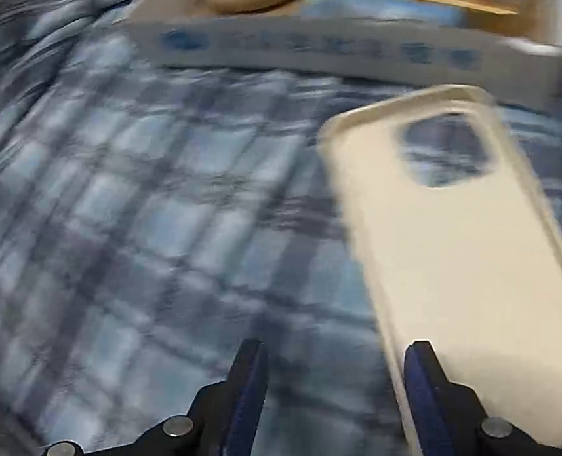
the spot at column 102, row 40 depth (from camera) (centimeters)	29
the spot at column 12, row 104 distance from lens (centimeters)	26
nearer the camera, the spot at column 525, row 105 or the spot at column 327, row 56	spot at column 525, row 105
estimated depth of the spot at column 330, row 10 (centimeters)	17
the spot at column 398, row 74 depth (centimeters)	16
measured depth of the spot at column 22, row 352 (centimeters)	17
